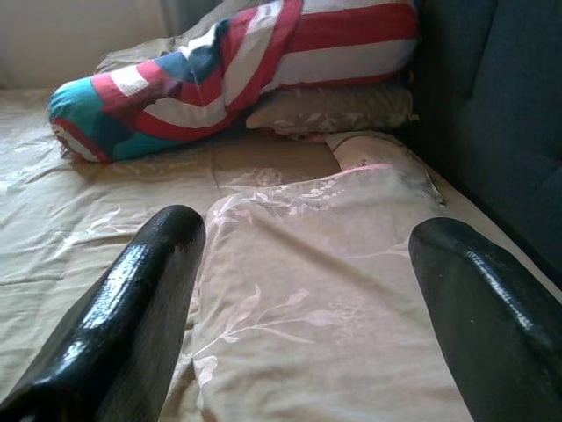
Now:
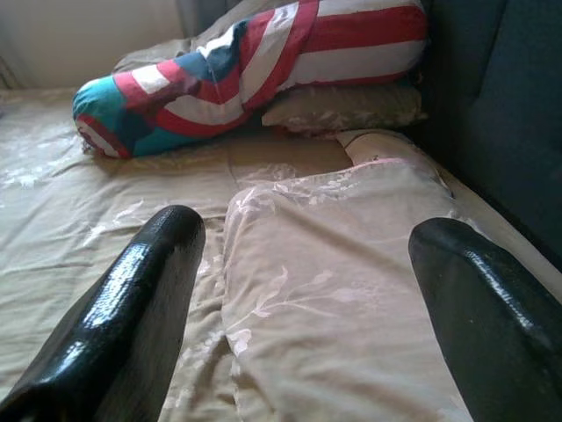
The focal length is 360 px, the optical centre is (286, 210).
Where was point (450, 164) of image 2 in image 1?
[441, 168]
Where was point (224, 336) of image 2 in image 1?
[192, 361]
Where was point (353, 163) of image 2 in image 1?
[340, 168]
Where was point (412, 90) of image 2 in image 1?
[403, 90]
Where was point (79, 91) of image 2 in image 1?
[55, 93]
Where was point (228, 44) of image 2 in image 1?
[209, 43]
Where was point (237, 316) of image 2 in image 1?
[206, 340]
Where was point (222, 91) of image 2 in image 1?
[204, 93]
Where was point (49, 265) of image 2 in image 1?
[16, 280]
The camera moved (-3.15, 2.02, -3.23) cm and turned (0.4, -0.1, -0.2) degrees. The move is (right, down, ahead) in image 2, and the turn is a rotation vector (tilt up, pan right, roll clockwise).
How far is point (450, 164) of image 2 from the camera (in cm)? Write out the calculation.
In image 1: (441, 168)
Lens distortion: small
With the camera's turn undone = (441, 168) rotated by (-0.4, 0.1, 0.2) degrees = (442, 171)
Shift in x = 442 - 450 = -8 px, too small to triangulate
Depth by eye ≈ 83.1 cm
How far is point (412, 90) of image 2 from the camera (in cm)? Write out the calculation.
In image 1: (403, 90)
Lens distortion: small
With the camera's turn undone = (403, 90) rotated by (-0.4, 0.1, 0.2) degrees = (404, 93)
Shift in x = 404 - 412 = -8 px, too small to triangulate
Depth by eye ≈ 89.6 cm
